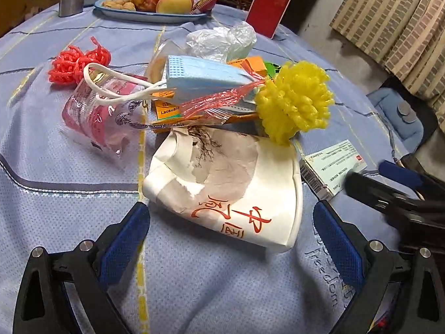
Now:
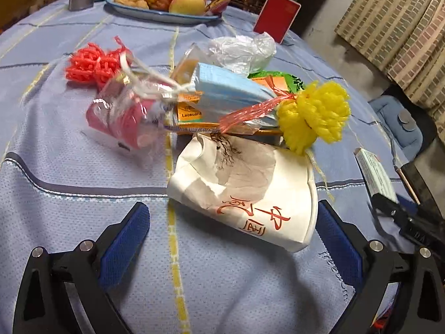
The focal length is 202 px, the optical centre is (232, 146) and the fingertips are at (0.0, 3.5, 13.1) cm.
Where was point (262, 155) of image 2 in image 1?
[244, 147]
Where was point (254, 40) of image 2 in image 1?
[231, 29]
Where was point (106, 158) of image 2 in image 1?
[81, 156]
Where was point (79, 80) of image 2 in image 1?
[60, 82]
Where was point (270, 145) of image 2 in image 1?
[251, 137]
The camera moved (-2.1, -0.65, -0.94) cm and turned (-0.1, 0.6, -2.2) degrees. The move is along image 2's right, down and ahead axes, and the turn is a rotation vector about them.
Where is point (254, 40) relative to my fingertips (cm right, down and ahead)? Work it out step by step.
Same point in image 1: (231, 29)
Lens distortion: too large to triangulate
Depth by eye: about 19.3 cm
Right of the camera: about 2.4 cm
Down from the camera: about -11.3 cm
From the fingertips = (right, down, depth) - fingertips = (2.4, -11.3, 19.3) - (0.0, 3.5, 13.1) = (2.4, -14.8, 6.2) cm
Between the fingers? no
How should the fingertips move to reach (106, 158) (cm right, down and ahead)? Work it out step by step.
Same point in image 1: (81, 156)
Lens distortion: too large to triangulate
Depth by eye: about 12.6 cm
Right of the camera: about -9.2 cm
Down from the camera: about 0.9 cm
From the fingertips = (right, down, depth) - fingertips = (-9.2, 0.9, 12.6) - (0.0, 3.5, 13.1) = (-9.2, -2.6, -0.5) cm
Between the fingers? no
